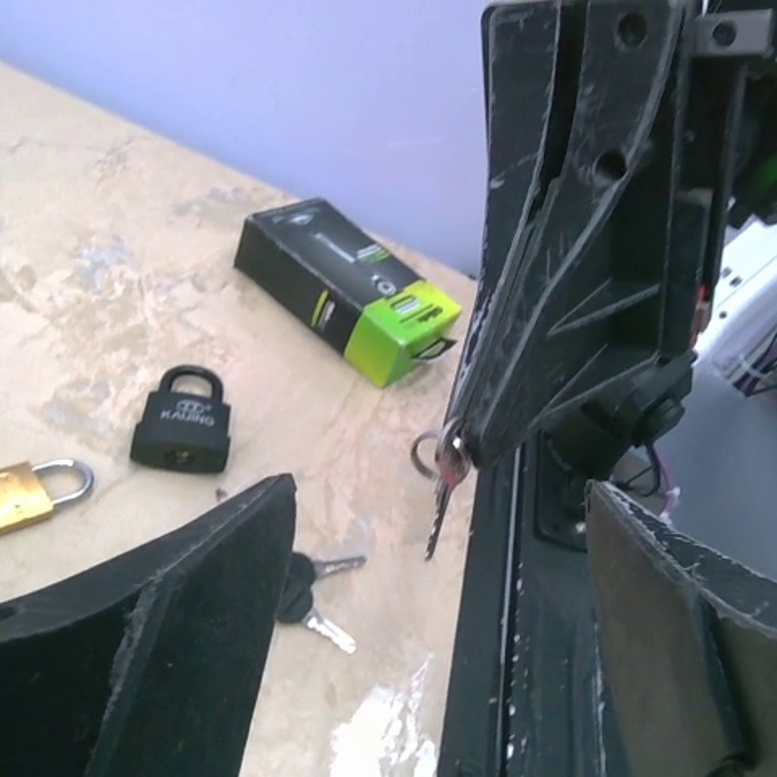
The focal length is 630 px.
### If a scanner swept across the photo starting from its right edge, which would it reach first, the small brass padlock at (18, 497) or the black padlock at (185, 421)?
the black padlock

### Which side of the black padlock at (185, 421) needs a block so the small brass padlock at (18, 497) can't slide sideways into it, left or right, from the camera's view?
left

